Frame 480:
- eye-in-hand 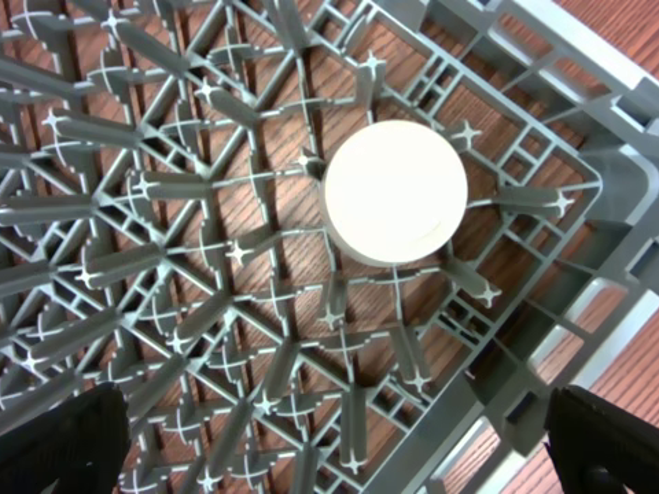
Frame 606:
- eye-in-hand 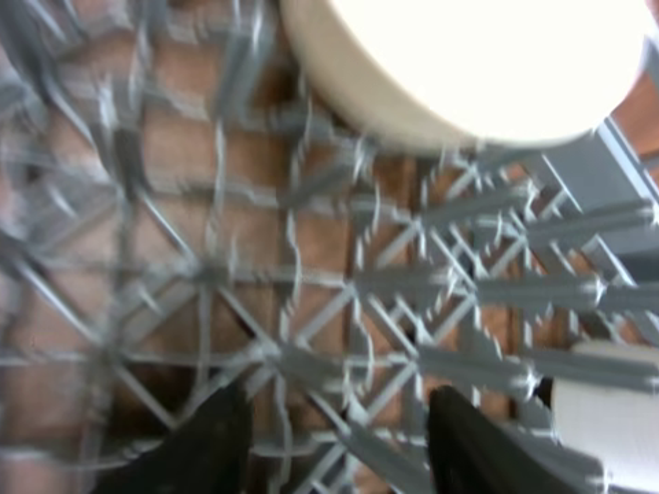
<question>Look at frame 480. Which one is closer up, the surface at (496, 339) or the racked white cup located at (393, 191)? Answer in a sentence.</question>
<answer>Comparing the surface at (496, 339) and the racked white cup located at (393, 191), the smaller distance from the camera belongs to the racked white cup located at (393, 191).</answer>
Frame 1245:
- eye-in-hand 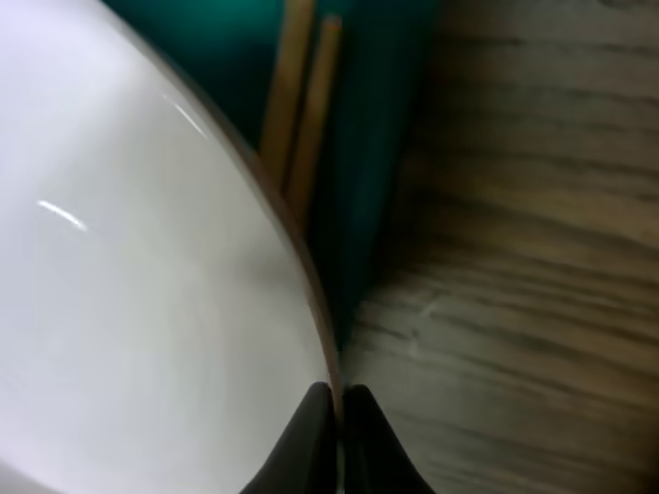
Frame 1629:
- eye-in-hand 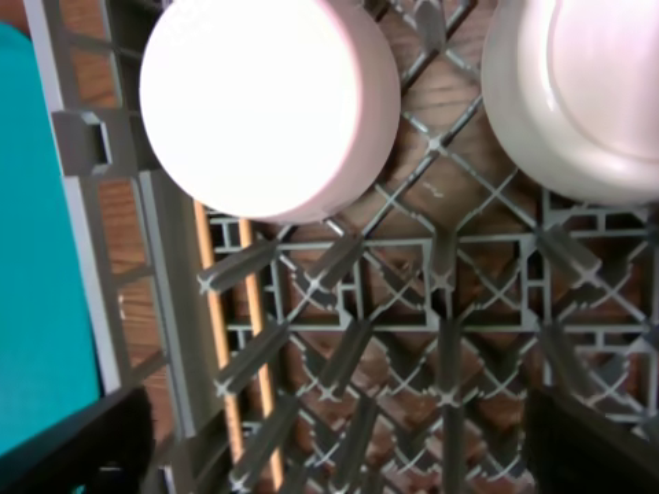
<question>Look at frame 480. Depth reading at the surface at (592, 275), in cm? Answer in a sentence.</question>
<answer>Along the camera's viewing axis, the surface at (592, 275) is 24.0 centimeters out.</answer>
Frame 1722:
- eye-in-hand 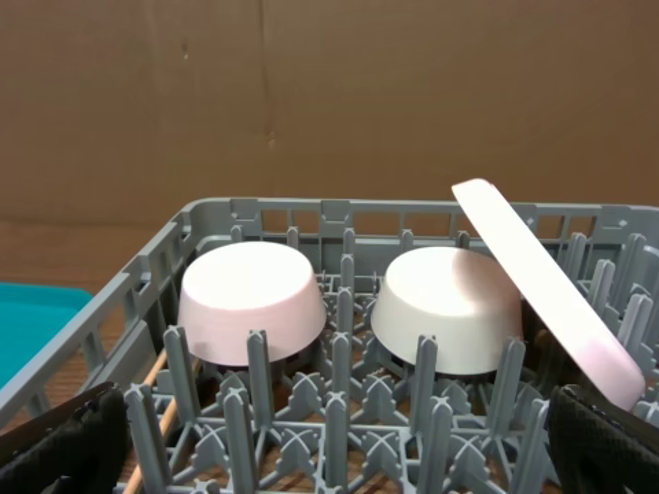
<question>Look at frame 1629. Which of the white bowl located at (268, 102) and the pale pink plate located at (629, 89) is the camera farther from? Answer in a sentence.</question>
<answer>Out of the white bowl located at (268, 102) and the pale pink plate located at (629, 89), the one further from the camera is the white bowl.</answer>
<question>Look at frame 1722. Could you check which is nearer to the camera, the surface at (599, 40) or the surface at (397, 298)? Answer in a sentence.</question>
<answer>In the comparison between the surface at (599, 40) and the surface at (397, 298), the closer to the camera is the surface at (397, 298).</answer>
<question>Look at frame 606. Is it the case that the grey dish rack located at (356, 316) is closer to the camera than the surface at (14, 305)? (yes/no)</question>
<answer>no</answer>
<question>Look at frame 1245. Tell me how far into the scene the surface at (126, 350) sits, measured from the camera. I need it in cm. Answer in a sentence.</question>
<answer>The estimated depth of the surface at (126, 350) from the camera is 13.2 centimeters.</answer>
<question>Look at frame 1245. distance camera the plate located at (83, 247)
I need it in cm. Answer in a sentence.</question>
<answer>From where the picture was taken, the plate located at (83, 247) is about 12.3 centimeters away.</answer>
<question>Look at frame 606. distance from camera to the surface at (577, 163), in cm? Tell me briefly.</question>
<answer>The depth of the surface at (577, 163) is 25.4 centimeters.</answer>
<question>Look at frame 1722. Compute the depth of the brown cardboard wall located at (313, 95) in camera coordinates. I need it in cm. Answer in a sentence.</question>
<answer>From where the picture was taken, the brown cardboard wall located at (313, 95) is about 57.3 centimeters away.</answer>
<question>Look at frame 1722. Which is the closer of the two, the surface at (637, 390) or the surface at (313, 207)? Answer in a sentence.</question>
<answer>The surface at (637, 390) and the surface at (313, 207) differ in depth, and the closer of them is the surface at (637, 390).</answer>
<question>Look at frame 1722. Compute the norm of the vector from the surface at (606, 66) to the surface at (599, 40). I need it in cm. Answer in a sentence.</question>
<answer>The real-world distance between the surface at (606, 66) and the surface at (599, 40) is approximately 3.2 centimeters.</answer>
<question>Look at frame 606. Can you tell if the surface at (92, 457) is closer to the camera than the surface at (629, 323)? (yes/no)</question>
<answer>yes</answer>
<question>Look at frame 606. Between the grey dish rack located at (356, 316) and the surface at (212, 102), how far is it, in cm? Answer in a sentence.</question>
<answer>The 3D distance between the surface at (212, 102) and the grey dish rack located at (356, 316) comes to 13.0 centimeters.</answer>
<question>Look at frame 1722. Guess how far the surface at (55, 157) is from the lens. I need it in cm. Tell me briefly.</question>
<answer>The surface at (55, 157) sits 64.2 centimeters from the camera.</answer>
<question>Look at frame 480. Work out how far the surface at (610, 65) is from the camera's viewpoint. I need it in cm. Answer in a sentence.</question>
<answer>From where the picture was taken, the surface at (610, 65) is about 18.8 centimeters away.</answer>
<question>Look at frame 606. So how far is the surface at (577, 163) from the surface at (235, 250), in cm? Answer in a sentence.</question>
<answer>The real-world distance between the surface at (577, 163) and the surface at (235, 250) is approximately 19.9 centimeters.</answer>
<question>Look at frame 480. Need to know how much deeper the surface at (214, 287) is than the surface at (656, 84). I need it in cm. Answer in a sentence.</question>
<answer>Depth-wise, the surface at (214, 287) exceeds the surface at (656, 84) by 10.7 centimeters.</answer>
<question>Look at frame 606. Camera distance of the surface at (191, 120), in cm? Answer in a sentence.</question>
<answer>The surface at (191, 120) appears at a camera distance of 21.5 centimeters.</answer>
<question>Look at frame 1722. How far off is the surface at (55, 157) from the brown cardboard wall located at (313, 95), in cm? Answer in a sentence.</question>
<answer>The estimated distance from the surface at (55, 157) to the brown cardboard wall located at (313, 95) is 38.5 centimeters.</answer>
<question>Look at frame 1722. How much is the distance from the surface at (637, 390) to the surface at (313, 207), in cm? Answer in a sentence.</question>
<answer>As the crow flies, the surface at (637, 390) to the surface at (313, 207) is 32.0 centimeters.</answer>
